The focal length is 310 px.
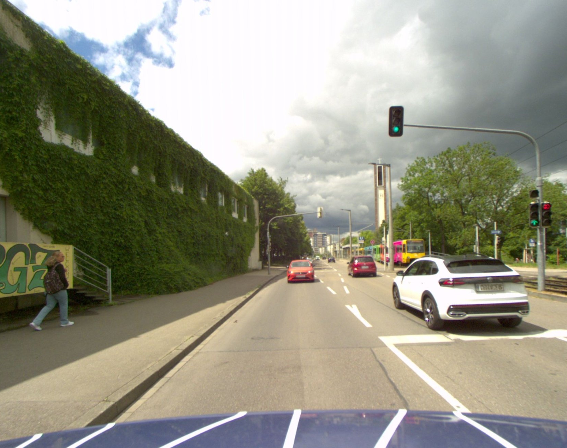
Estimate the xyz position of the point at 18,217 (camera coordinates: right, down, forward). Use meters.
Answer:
(-7.17, -0.14, 8.88)

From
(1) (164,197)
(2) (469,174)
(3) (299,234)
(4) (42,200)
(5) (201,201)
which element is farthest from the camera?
(3) (299,234)

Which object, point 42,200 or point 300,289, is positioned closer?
point 42,200

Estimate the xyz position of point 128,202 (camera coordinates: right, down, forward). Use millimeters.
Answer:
(-6258, -817, 13167)

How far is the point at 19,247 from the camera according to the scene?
8872mm

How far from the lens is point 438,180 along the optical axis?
4836 cm

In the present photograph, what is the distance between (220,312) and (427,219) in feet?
163

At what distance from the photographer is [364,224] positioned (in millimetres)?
54549

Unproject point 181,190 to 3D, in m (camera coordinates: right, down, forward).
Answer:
(-5.91, -1.89, 18.73)

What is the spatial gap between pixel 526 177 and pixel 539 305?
167 ft

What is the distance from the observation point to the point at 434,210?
4710 cm

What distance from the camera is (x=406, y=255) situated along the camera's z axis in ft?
131

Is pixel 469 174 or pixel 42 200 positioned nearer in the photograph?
pixel 42 200

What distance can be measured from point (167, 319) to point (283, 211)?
37360mm

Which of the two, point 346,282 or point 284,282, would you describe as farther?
point 284,282

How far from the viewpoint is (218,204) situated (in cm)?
2389

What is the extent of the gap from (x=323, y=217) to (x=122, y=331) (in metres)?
23.6

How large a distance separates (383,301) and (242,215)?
22.2m

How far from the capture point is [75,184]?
35.2ft

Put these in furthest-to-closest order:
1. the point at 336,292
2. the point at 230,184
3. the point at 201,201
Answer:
1. the point at 230,184
2. the point at 201,201
3. the point at 336,292

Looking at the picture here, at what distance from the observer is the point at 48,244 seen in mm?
9765

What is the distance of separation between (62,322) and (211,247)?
1445 centimetres

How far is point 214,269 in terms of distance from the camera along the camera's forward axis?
21053 mm
